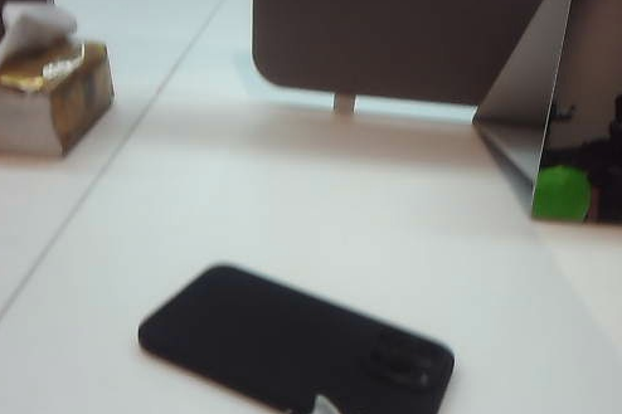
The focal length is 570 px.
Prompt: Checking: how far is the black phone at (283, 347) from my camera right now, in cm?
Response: Roughly 31 cm

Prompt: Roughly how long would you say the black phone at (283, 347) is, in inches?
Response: Roughly 6 in

